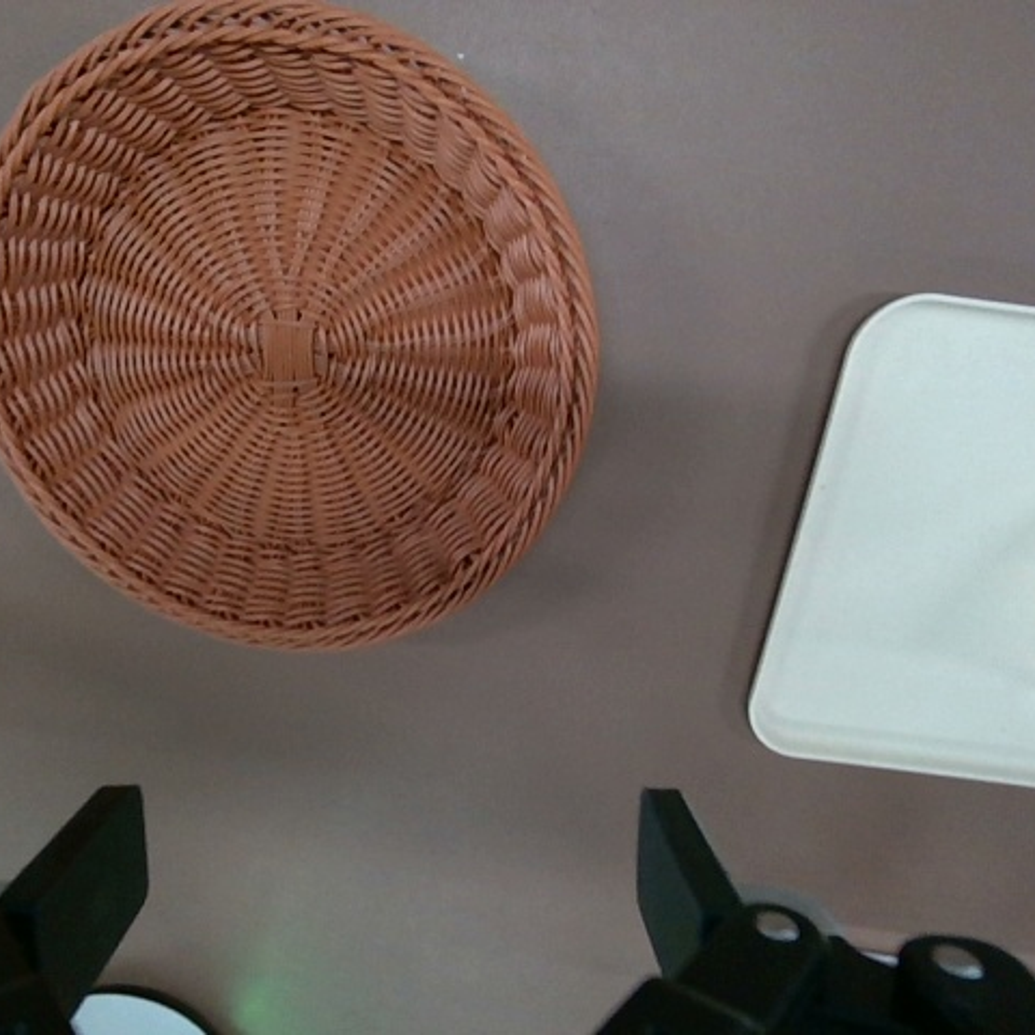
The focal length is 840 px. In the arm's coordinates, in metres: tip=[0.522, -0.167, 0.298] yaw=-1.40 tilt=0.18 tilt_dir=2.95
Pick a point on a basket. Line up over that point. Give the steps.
Basket: pixel (281, 348)
Going straight down, the gripper lands at: (469, 448)
Offset right in the image ≈ -0.094 m
Offset up in the image ≈ 0.052 m
Image right, in the arm's axes = (cos(yaw), sin(yaw)) = (cos(-1.40), sin(-1.40)) = (0.170, -0.985)
Image up, in the arm's axes = (-sin(yaw), cos(yaw)) = (0.985, 0.170)
Move = offset right * image right + offset up * image up = -0.094 * (0.170, -0.985) + 0.052 * (0.985, 0.170) = (0.035, 0.101) m
Target = tip + move = (0.522, -0.167) + (0.035, 0.101) = (0.557, -0.066) m
Distance to move = sqrt(0.035^2 + 0.101^2) = 0.107 m
Lined up already (within 0.02 m)? 0.107 >= 0.02, so no
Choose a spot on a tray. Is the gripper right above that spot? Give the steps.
Tray: pixel (939, 561)
Going straight down, the gripper lands at: (469, 448)
Offset right in the image ≈ 0.256 m
Offset up in the image ≈ -0.065 m
Image right, in the arm's axes = (cos(yaw), sin(yaw)) = (cos(-1.40), sin(-1.40)) = (0.170, -0.985)
Image up, in the arm's axes = (-sin(yaw), cos(yaw)) = (0.985, 0.170)
Move = offset right * image right + offset up * image up = 0.256 * (0.170, -0.985) + (-0.065) * (0.985, 0.170) = (-0.021, -0.263) m
Target = tip + move = (0.522, -0.167) + (-0.021, -0.263) = (0.501, -0.430) m
Distance to move = sqrt((-0.021)^2 + (-0.263)^2) = 0.264 m
Lined up (within 0.02 m)? 0.264 >= 0.02, so no
